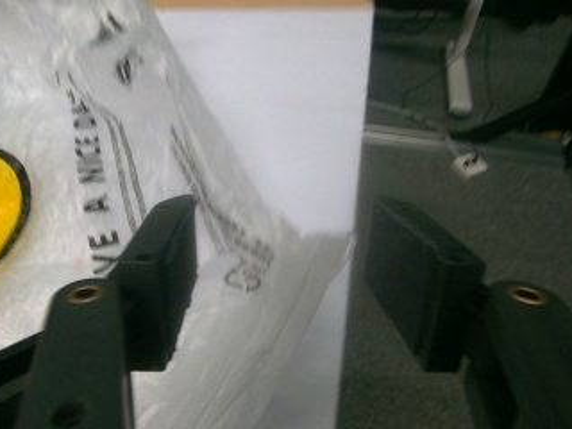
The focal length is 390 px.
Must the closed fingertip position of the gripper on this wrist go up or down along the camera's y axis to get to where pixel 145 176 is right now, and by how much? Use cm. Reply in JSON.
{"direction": "up", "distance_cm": 2.8}

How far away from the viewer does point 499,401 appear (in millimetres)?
68

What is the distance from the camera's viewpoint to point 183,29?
319 mm

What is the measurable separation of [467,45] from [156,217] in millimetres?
1624

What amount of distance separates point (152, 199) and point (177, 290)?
12.9 cm

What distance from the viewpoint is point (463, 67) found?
4.633ft

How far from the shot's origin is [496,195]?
109.0cm

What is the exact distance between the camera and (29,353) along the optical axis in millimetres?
61

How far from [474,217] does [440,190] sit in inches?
4.40

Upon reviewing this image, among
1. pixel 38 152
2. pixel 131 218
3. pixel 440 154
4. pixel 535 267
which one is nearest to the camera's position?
pixel 131 218

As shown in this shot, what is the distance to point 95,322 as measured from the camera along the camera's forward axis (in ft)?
0.196

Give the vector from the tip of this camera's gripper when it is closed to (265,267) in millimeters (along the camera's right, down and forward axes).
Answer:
(-8, 17, 61)

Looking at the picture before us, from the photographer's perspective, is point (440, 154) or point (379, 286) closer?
point (379, 286)

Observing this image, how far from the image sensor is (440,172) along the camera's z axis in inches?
44.91

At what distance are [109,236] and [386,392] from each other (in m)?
0.759

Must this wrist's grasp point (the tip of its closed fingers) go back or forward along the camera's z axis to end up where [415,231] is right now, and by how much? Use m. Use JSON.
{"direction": "back", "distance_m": 0.026}

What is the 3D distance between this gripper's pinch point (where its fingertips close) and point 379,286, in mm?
30

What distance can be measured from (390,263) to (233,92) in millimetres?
198

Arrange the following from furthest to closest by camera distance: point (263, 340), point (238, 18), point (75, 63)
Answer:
1. point (238, 18)
2. point (75, 63)
3. point (263, 340)

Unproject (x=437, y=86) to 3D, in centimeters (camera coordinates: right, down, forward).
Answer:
(52.0, -44.4, 139.5)

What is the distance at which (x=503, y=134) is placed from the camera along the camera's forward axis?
1.225 metres

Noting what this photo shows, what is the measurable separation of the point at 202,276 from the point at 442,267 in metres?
0.114

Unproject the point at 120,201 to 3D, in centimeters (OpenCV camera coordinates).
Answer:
(-8.8, -0.7, 19.9)

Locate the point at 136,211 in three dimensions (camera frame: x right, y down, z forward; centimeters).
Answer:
(-7.7, -0.1, 19.4)

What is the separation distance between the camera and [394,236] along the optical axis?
3.70 inches

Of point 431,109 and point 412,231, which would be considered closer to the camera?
point 412,231

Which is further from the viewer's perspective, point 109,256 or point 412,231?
point 109,256
